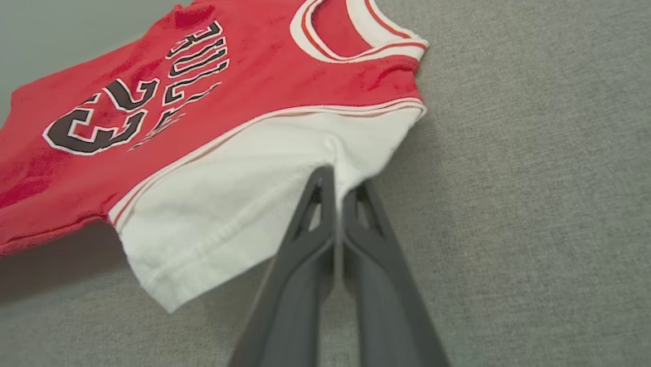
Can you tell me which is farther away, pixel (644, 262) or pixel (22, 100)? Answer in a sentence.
I think pixel (22, 100).
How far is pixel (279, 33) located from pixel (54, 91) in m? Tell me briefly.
Roughly 0.285 m.
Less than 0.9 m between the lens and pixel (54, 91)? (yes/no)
Yes.
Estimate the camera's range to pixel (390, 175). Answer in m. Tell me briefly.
0.214 m from the camera.
